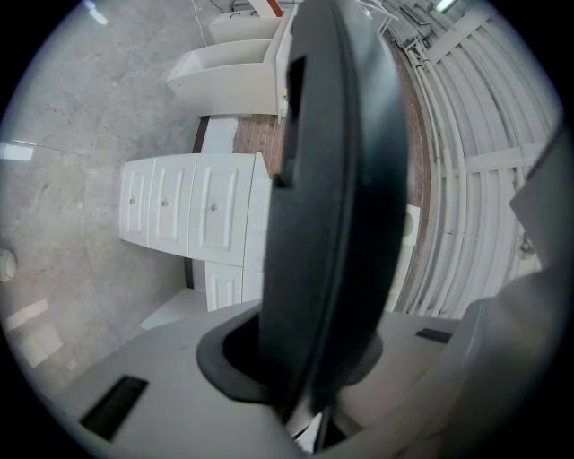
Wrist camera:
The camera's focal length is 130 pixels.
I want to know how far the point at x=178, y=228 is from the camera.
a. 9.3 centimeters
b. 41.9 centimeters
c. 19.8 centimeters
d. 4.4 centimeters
b

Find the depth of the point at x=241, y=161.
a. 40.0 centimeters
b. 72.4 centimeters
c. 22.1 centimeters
a

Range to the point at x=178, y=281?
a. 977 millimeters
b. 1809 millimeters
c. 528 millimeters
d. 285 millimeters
a

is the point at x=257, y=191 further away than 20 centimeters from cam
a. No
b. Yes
b

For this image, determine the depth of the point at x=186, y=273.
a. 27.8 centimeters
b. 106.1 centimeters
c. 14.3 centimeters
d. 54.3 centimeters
b

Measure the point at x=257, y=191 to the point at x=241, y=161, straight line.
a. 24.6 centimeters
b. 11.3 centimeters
b

